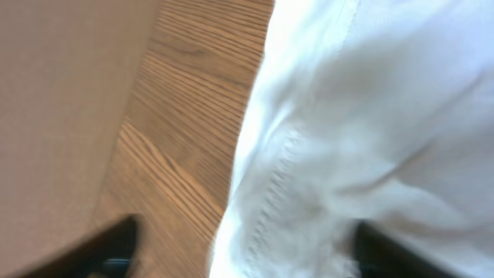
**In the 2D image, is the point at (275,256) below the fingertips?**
yes

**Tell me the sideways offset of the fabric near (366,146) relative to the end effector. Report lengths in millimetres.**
64 mm right

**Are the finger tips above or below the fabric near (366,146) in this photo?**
below

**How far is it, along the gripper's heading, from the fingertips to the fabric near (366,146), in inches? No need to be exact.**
2 in

